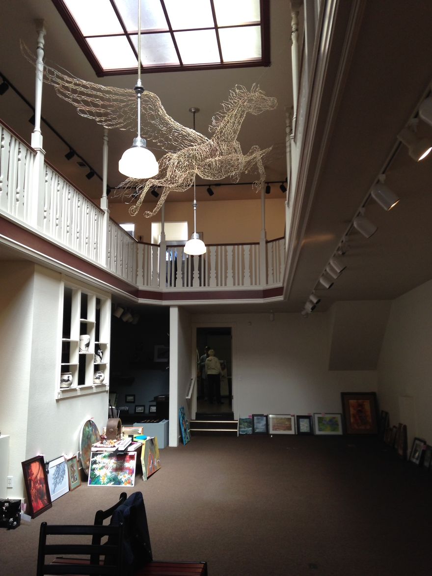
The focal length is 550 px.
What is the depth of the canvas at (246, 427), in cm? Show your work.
Edge pixels: (245, 417), (245, 435)
Real size ≈ 42.5 cm
Apparent size = 435 - 417 = 18 px
Distance from the camera = focal length * real size / apparent size = 550 * 42.5 / 18 = 1298.6 cm
